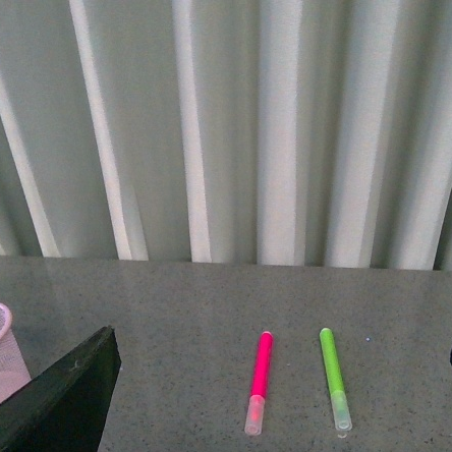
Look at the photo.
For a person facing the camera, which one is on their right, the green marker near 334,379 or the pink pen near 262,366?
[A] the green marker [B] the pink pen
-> [B] the pink pen
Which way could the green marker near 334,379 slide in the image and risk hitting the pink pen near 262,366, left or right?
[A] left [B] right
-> [A] left
